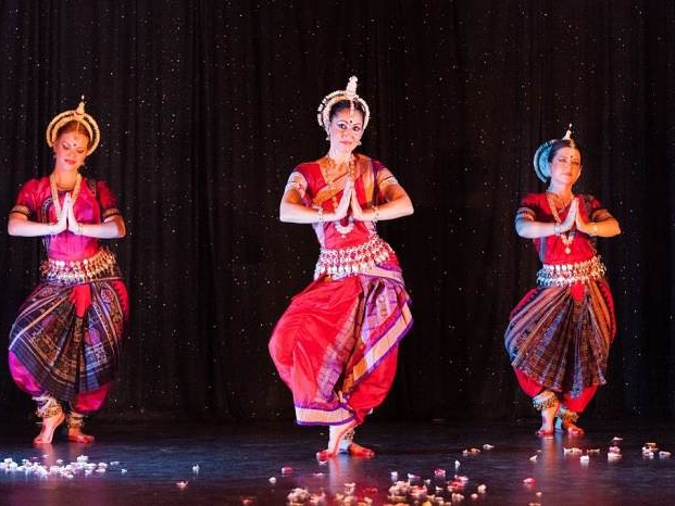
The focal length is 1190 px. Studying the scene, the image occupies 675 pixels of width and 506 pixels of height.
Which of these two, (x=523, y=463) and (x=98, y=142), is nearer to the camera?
(x=523, y=463)

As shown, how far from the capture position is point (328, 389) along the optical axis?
15.5ft

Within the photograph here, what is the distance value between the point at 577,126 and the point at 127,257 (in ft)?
8.52

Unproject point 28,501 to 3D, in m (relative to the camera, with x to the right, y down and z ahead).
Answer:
(-0.96, 0.77, 3.69)

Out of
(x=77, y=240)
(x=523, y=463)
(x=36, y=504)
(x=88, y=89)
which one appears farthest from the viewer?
(x=88, y=89)

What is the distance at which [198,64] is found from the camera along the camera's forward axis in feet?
21.4

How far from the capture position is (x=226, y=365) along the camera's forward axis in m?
6.51

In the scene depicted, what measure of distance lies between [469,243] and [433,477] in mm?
2567

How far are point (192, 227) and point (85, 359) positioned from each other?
131 centimetres

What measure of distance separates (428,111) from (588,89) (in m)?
0.90

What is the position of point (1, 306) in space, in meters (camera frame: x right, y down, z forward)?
(-1.81, 0.29, 6.40)

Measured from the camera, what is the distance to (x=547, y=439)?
5.43 meters

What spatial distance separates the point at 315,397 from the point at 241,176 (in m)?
2.14

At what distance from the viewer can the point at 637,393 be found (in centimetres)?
656

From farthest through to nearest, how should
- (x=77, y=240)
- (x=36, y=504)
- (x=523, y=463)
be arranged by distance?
(x=77, y=240) → (x=523, y=463) → (x=36, y=504)

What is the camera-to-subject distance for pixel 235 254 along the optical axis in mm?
6533

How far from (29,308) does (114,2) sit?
6.57 ft

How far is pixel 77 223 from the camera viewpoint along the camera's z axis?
209 inches

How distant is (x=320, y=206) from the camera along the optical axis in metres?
4.86

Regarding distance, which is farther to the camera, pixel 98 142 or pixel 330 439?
pixel 98 142

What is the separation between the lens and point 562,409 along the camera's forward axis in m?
5.71

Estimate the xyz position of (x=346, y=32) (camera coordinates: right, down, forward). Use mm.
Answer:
(48, -1231, 6613)

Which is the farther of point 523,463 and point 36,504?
point 523,463
